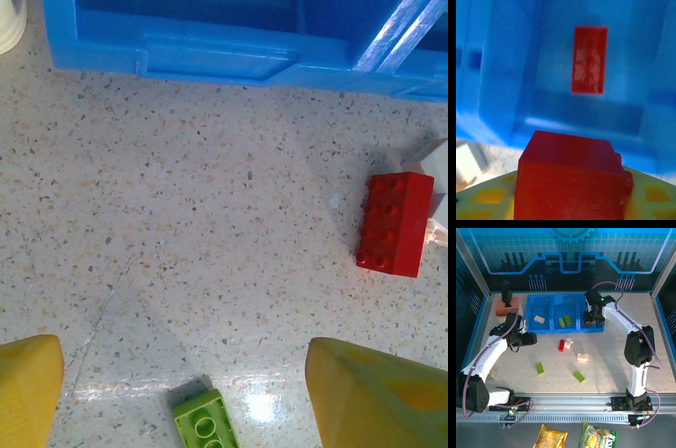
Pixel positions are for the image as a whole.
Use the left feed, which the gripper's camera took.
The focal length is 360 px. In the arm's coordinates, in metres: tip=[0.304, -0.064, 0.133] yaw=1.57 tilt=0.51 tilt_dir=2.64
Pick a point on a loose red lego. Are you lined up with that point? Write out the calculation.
Loose red lego: pixel (393, 224)
Where the gripper would land: (128, 276)
Error right in the image ~ 0.158 m
Error up in the image ~ 0.031 m
Image right, in the arm's axes = (cos(yaw), sin(yaw)) = (cos(1.57), sin(1.57)) = (0.001, 1.000)
Image up, in the arm's axes = (-sin(yaw), cos(yaw)) = (-1.000, 0.001)
Move = error right * image right + error up * image up = 0.158 * (0.001, 1.000) + 0.031 * (-1.000, 0.001) = (-0.031, 0.158) m
Goal = tip + move = (0.304, -0.064) + (-0.031, 0.158) = (0.273, 0.094) m
Length of the move = sqrt((-0.031)**2 + 0.158**2) = 0.161 m
Lined up (within 0.02 m)? 0.161 >= 0.02, so no
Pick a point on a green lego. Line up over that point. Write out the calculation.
Green lego: pixel (204, 424)
Where the gripper would land: (128, 276)
Error right in the image ~ 0.044 m
Error up in the image ~ -0.091 m
Image right, in the arm's axes = (cos(yaw), sin(yaw)) = (cos(1.57), sin(1.57)) = (0.001, 1.000)
Image up, in the arm's axes = (-sin(yaw), cos(yaw)) = (-1.000, 0.001)
Move = error right * image right + error up * image up = 0.044 * (0.001, 1.000) + (-0.091) * (-1.000, 0.001) = (0.091, 0.044) m
Goal = tip + move = (0.304, -0.064) + (0.091, 0.044) = (0.395, -0.020) m
Length of the move = sqrt(0.091**2 + 0.044**2) = 0.101 m
Lined up to begin with (within 0.02 m)? 0.101 >= 0.02, so no
